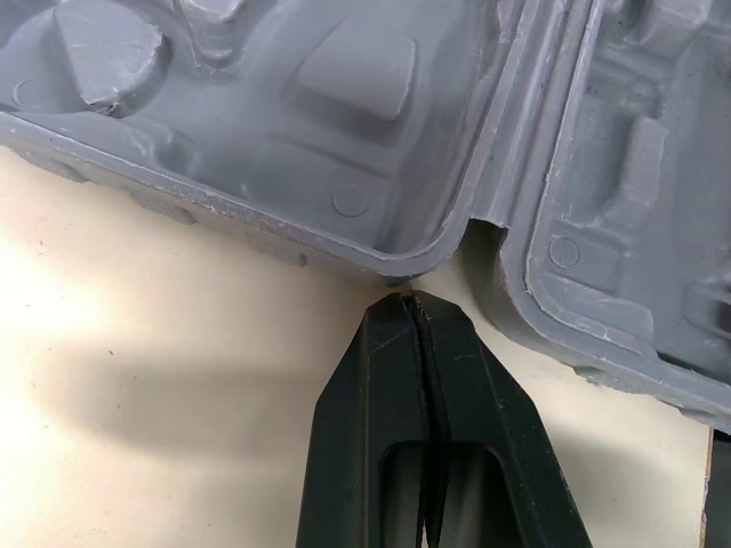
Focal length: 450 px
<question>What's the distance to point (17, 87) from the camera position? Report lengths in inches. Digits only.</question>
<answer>3.6</answer>
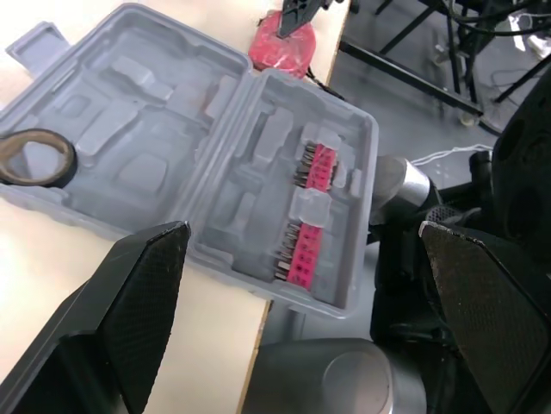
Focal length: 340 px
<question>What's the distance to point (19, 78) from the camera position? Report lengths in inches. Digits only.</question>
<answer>9.1</answer>
